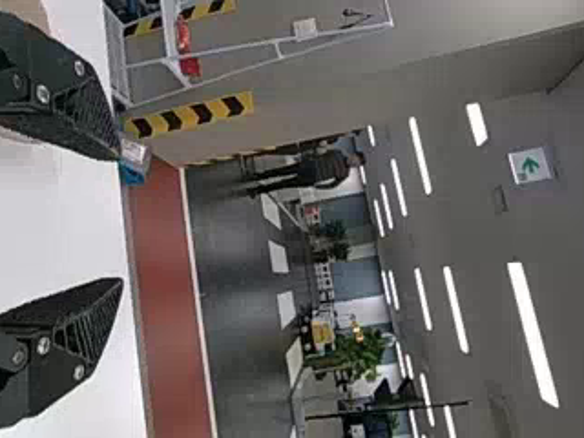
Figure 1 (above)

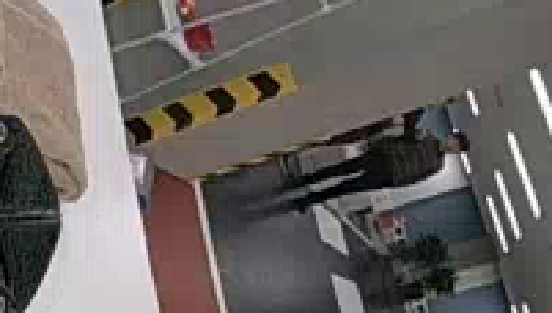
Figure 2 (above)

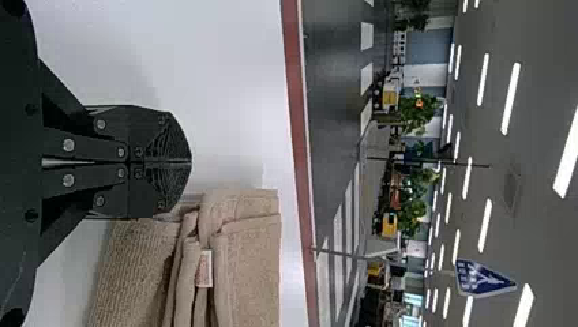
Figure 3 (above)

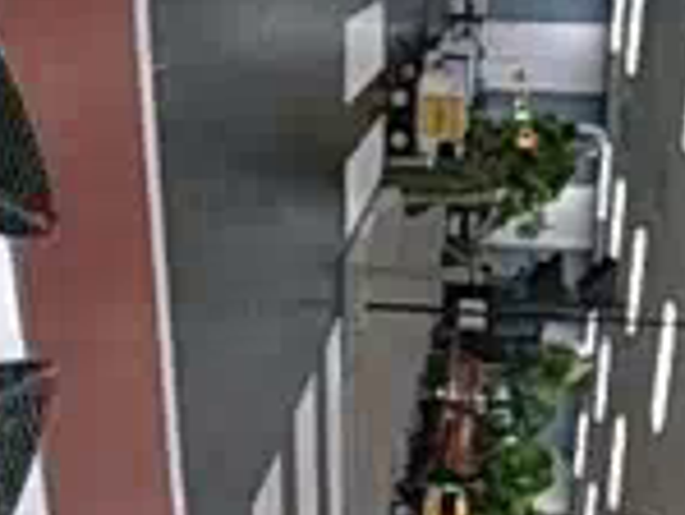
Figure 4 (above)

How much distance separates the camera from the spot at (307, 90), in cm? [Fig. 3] 314cm
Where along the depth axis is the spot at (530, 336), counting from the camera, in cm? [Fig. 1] 374cm
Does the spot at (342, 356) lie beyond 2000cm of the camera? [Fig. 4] No
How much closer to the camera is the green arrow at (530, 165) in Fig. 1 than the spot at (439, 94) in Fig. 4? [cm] 588cm
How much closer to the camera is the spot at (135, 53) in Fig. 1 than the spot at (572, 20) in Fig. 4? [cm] 1230cm
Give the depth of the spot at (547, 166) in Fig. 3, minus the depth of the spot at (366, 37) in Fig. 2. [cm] 147cm
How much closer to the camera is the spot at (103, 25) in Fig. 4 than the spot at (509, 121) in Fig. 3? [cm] 250cm
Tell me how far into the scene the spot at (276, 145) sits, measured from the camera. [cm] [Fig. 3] 44cm
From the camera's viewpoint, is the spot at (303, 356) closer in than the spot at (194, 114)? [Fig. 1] No
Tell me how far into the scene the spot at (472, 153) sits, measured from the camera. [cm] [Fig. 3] 799cm
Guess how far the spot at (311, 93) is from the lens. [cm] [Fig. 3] 328cm
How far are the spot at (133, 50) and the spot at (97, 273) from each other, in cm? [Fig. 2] 209cm
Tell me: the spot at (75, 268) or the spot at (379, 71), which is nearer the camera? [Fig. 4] The spot at (75, 268)
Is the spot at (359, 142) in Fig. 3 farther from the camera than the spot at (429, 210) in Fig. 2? No
